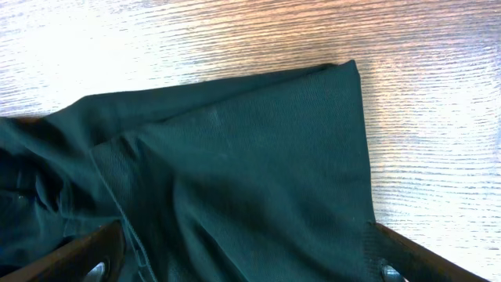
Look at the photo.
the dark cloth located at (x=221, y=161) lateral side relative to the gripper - left
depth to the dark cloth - 17.9 cm
